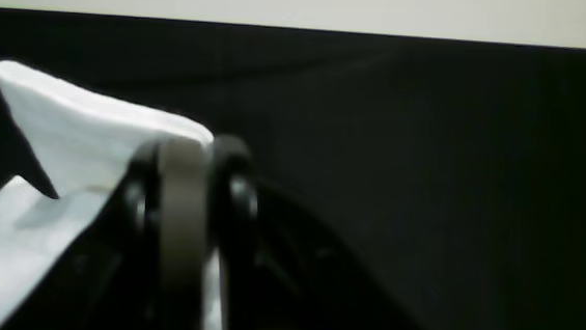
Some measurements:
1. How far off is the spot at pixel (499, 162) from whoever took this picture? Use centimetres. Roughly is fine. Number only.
43
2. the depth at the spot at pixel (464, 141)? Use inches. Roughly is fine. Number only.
17
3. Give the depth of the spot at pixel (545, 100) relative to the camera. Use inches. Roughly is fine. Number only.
18
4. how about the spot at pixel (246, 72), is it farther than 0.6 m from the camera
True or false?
false
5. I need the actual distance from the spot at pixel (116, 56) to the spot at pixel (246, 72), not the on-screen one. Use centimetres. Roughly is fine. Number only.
9
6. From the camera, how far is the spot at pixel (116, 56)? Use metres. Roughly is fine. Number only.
0.39
